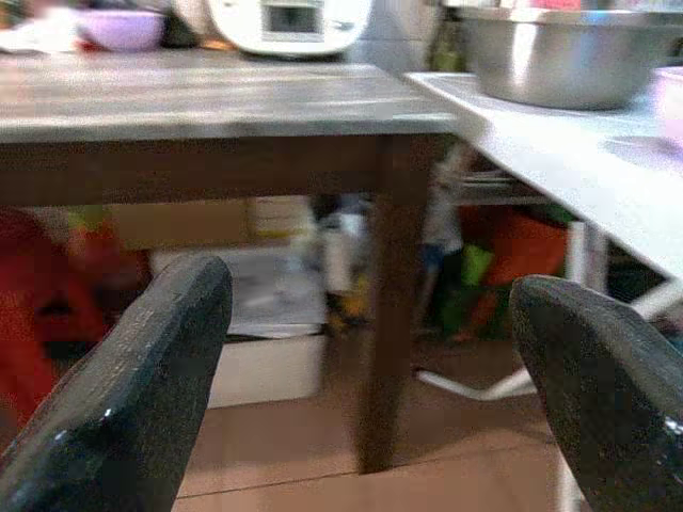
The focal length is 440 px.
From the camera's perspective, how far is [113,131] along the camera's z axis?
389mm

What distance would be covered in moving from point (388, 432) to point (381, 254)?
400 millimetres

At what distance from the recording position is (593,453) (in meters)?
0.072

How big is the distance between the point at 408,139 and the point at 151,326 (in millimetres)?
433

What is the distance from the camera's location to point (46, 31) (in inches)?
30.21

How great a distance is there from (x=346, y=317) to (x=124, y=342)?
3.228 feet

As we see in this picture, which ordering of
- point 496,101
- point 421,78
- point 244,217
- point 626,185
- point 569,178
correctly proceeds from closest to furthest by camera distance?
point 626,185 → point 569,178 → point 496,101 → point 421,78 → point 244,217

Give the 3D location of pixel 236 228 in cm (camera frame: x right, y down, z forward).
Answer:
(-25.0, -5.7, 98.8)

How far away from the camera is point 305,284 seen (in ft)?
3.035

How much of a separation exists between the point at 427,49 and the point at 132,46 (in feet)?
2.058

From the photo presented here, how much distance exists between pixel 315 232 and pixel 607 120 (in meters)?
0.681

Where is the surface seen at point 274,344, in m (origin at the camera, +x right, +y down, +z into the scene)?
(-0.141, 0.178, 0.854)

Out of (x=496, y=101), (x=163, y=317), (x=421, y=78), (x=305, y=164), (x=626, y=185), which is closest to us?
(x=163, y=317)

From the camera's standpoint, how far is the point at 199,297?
0.258 feet

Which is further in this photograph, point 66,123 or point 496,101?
point 496,101

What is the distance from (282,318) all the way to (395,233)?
0.390 metres

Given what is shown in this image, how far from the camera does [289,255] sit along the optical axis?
1.006 metres

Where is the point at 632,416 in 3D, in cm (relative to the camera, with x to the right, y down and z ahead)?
(4.2, 2.4, 6.3)

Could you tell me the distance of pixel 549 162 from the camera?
394mm

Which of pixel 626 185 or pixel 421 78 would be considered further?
pixel 421 78

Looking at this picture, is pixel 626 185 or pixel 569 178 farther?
pixel 569 178

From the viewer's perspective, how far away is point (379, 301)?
1.980ft

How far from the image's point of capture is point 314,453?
0.877m
